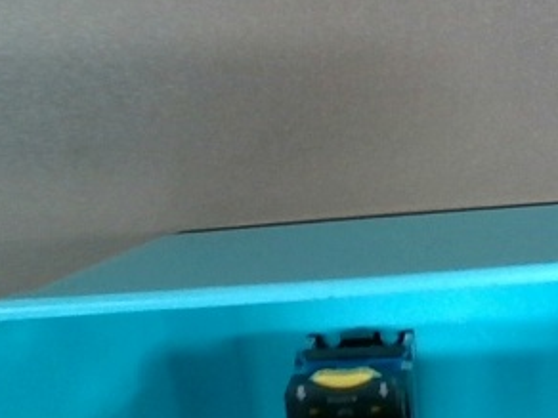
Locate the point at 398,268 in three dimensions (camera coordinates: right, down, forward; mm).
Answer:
(22, 11, 136)

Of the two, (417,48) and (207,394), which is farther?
(207,394)

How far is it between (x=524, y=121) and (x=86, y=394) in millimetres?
122

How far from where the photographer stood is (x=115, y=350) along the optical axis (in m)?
0.187

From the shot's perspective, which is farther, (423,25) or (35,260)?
(35,260)

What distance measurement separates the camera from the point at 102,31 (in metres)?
0.197

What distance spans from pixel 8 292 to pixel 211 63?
8.6 centimetres

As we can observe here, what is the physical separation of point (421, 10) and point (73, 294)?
0.341 ft

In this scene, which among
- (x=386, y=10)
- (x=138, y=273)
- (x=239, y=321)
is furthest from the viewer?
(x=239, y=321)

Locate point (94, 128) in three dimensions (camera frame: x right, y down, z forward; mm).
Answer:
(-47, -21, 204)

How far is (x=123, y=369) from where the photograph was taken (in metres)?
0.190

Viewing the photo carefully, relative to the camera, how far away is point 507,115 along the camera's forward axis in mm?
183

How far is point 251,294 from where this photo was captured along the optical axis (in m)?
0.135

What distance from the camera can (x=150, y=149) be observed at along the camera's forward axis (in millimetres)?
202

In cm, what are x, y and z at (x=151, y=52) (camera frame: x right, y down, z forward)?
(-3.2, -4.0, 19.6)

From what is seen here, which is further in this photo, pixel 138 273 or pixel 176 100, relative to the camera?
pixel 176 100

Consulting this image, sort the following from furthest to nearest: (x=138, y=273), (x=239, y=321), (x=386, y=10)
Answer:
(x=239, y=321) → (x=386, y=10) → (x=138, y=273)

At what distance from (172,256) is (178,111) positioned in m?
0.043

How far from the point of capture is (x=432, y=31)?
182mm

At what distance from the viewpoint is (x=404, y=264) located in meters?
0.140

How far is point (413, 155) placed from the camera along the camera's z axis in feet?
0.622

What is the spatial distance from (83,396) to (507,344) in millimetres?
107

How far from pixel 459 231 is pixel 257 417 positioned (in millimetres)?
86
